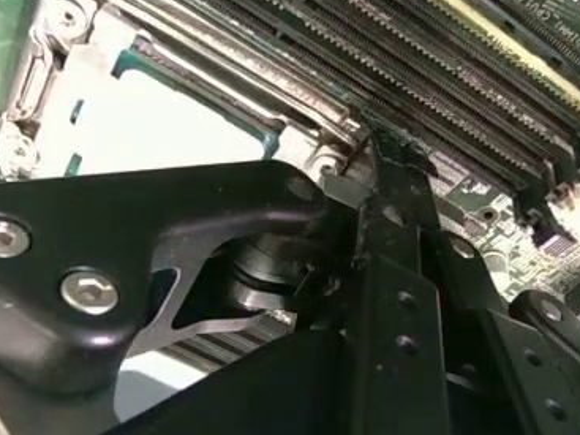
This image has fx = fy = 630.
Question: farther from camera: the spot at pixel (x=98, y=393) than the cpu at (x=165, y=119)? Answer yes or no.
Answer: No.

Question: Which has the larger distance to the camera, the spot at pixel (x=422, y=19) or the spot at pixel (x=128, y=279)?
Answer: The spot at pixel (x=422, y=19).

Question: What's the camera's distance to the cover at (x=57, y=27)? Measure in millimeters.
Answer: 144 millimeters.

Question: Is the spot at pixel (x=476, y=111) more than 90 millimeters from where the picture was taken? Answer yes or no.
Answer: Yes.

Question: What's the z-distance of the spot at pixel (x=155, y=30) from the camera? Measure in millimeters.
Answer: 144 millimeters.

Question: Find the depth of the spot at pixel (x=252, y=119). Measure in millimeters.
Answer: 154 millimeters.

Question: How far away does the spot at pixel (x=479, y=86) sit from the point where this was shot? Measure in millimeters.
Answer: 140 millimeters.

